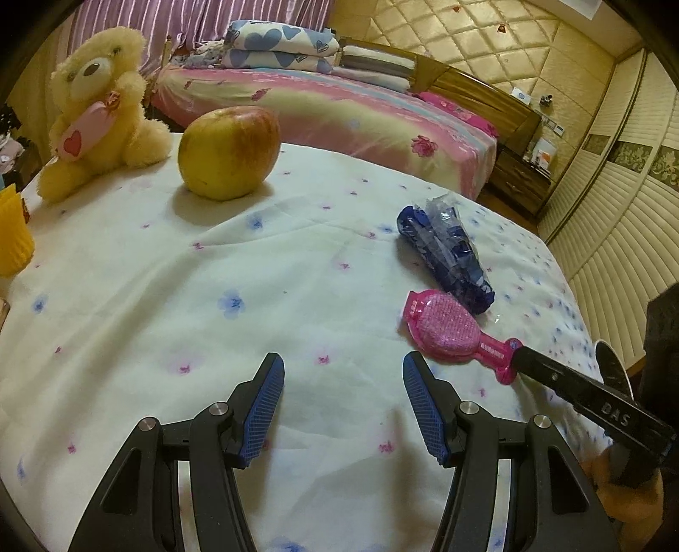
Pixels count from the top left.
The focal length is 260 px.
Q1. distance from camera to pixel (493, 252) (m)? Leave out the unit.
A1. 0.277

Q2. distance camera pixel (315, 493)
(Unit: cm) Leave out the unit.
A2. 9.9

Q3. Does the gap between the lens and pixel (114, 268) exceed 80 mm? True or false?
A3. true

